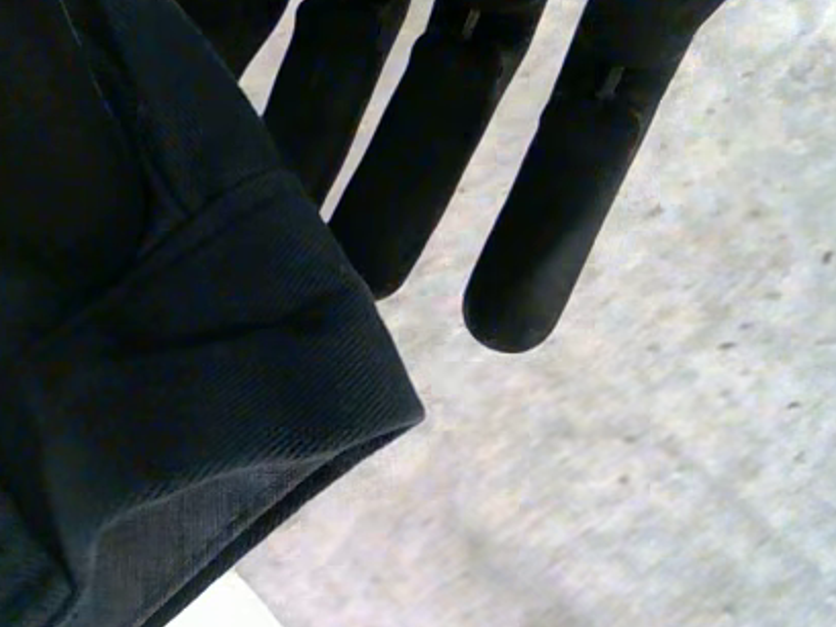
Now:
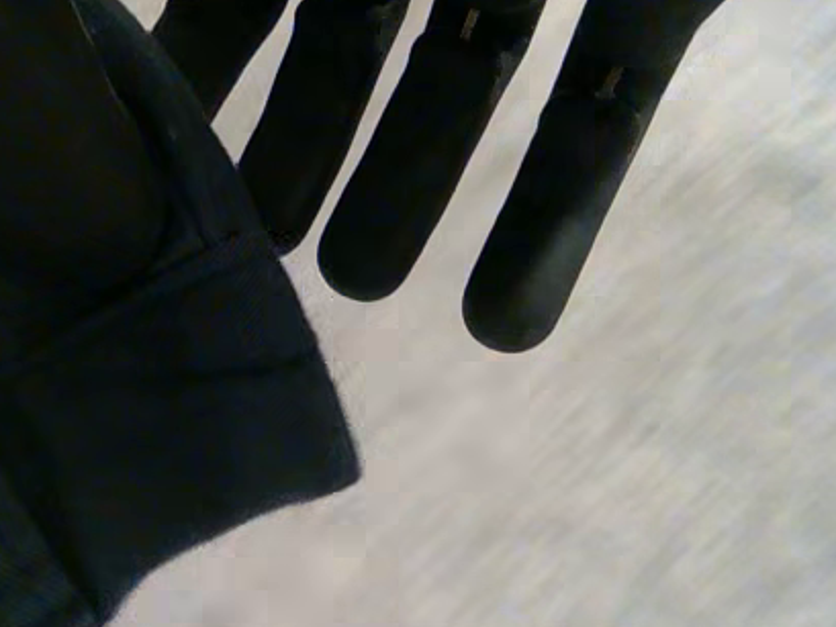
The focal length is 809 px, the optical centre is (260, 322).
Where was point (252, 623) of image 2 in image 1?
[315, 514]
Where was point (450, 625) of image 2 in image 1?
[506, 525]
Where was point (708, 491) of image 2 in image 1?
[787, 401]
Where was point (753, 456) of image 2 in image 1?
out of view
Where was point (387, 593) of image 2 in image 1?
[445, 491]
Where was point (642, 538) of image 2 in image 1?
[711, 447]
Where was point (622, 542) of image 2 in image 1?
[689, 451]
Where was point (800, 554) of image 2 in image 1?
out of view
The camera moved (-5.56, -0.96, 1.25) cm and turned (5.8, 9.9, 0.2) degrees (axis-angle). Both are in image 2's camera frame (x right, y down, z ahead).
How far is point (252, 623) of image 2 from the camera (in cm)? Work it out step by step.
Same point in image 1: (315, 514)
Lens distortion: small
With the camera's turn undone = (315, 514) rotated by (-5.8, -9.9, -0.2) degrees = (175, 604)
Disparity in x = 175 − 252 = -77 px
Pixels from centre = 175 − 260 = -85 px
Depth = (focal length × move right − pixels from centre × move ahead) / disparity = (809 × (-5.56) − (-85) × 1.25) / (-77) = (-4498.04 − (-106.25)) / (-77) = -4391.79 / (-77) = 57.0 cm
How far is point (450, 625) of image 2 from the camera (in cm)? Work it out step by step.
Same point in image 1: (506, 525)
Lens distortion: small
With the camera's turn undone = (506, 525) rotated by (-5.8, -9.9, -0.2) degrees = (365, 605)
Disparity in x = 365 − 450 = -85 px
Pixels from centre = 365 − 260 = 105 px
Depth = (focal length × move right − pixels from centre × move ahead) / disparity = (809 × (-5.56) − 105 × 1.25) / (-85) = (-4498.04 − 131.25) / (-85) = -4629.29 / (-85) = 54.5 cm
